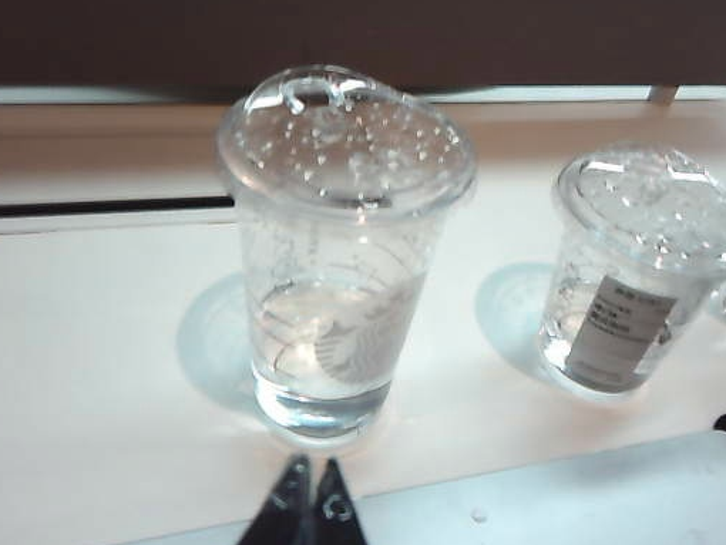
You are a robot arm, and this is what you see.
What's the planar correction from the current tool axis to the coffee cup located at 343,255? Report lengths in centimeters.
left 0.4 centimeters, then down 3.7 centimeters
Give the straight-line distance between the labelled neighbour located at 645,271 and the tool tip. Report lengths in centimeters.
22.0 centimeters
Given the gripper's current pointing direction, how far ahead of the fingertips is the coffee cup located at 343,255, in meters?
0.122 meters
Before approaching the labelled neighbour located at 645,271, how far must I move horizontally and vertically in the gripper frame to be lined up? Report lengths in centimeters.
right 12.1 centimeters, then down 7.3 centimeters
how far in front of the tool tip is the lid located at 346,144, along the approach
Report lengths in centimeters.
15.1 centimeters
